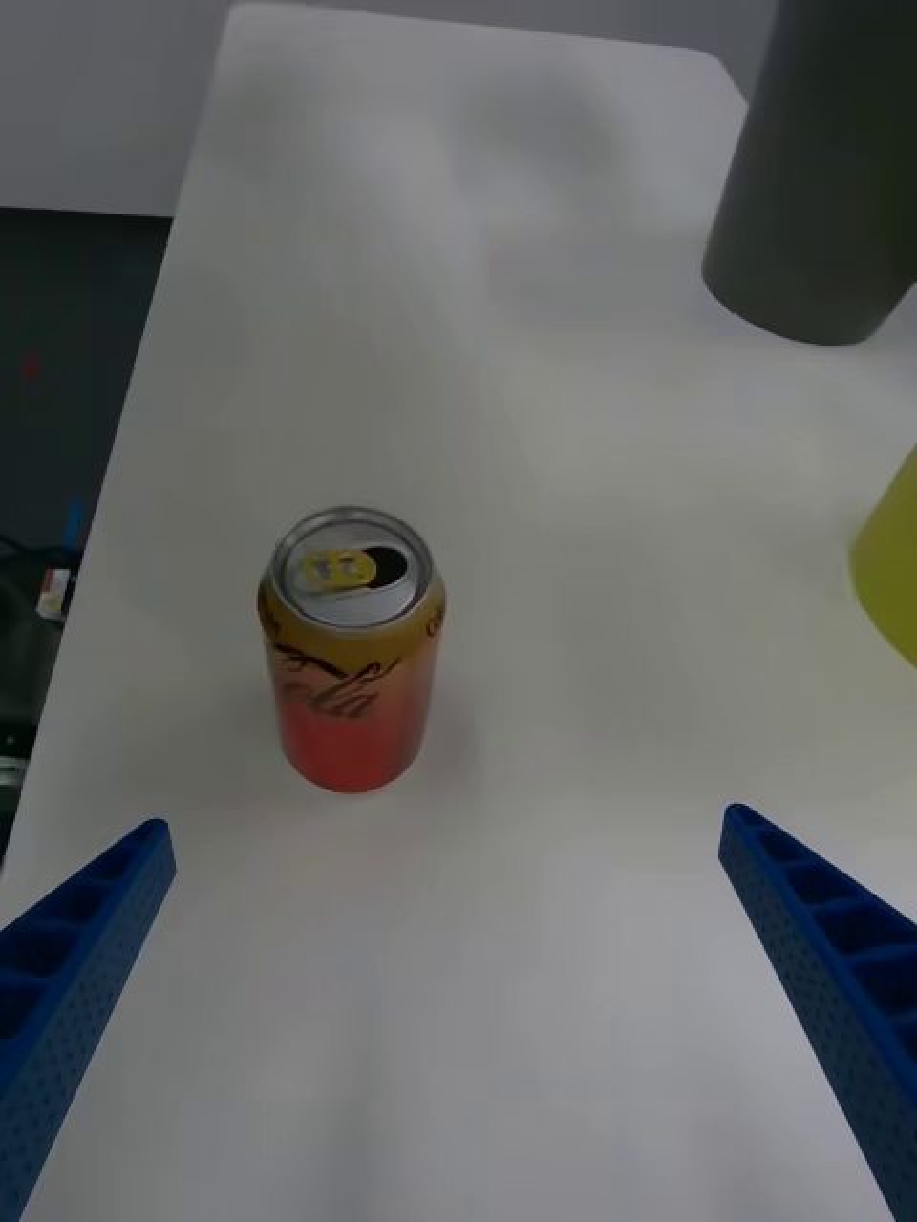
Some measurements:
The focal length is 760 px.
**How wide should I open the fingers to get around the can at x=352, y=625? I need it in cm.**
5.8

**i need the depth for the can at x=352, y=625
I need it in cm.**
23.7

